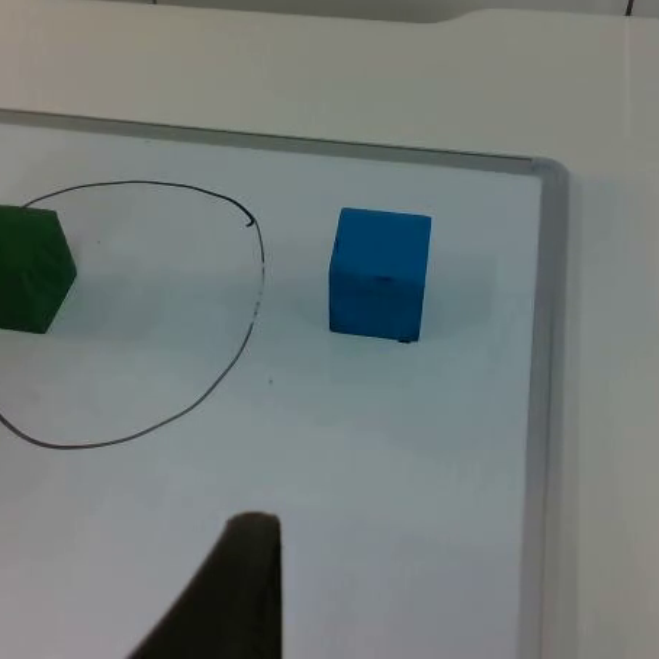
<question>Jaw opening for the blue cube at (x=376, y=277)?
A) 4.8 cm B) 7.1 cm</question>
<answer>A) 4.8 cm</answer>
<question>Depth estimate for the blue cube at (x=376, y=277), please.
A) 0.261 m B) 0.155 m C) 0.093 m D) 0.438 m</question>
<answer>D) 0.438 m</answer>
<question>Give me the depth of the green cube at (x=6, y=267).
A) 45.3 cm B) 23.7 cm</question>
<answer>A) 45.3 cm</answer>
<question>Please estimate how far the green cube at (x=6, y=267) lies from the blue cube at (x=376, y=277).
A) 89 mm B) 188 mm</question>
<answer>B) 188 mm</answer>
